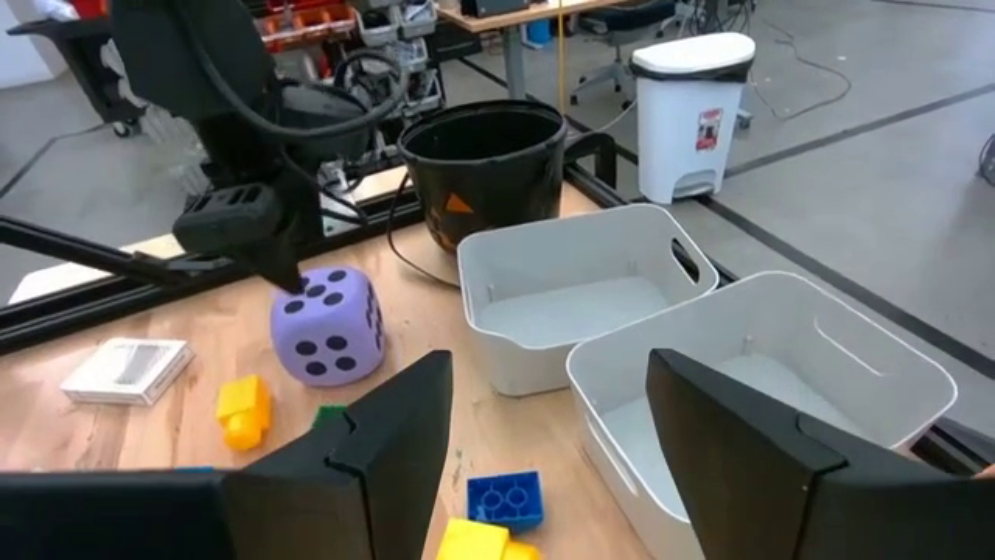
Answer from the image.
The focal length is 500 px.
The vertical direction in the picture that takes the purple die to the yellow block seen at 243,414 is down.
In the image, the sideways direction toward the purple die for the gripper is left.
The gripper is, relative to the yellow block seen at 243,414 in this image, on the right.
